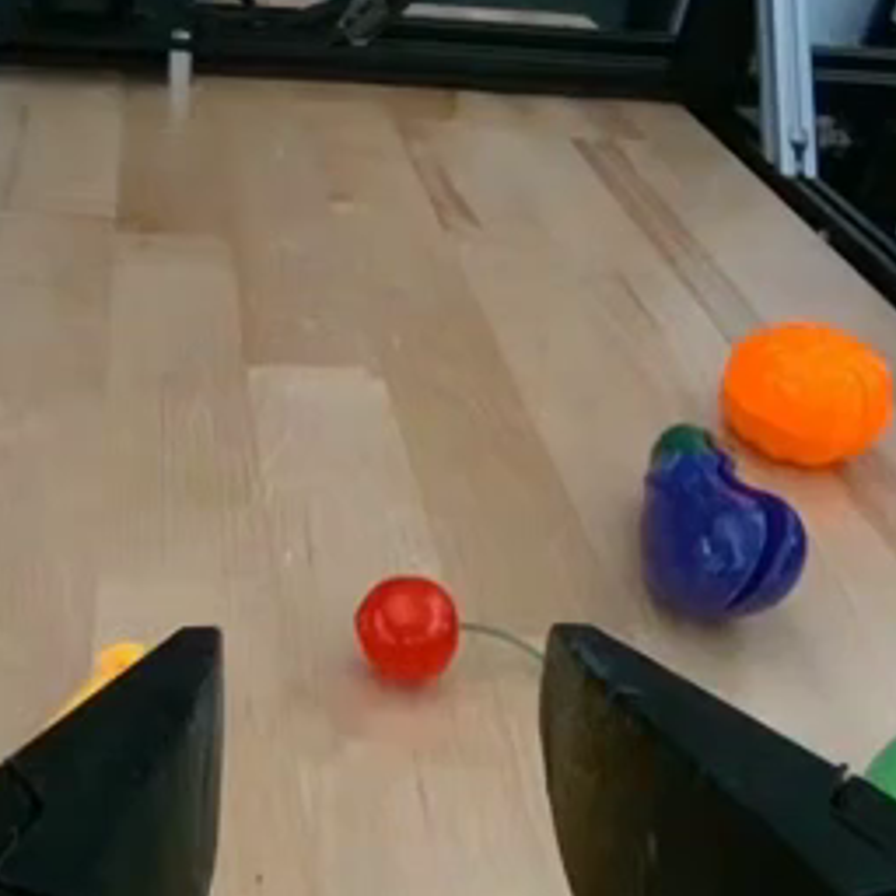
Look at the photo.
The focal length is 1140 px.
In the real world, how wide is the small red ball near (404, 614)?
=> 2.3 centimeters, roughly.
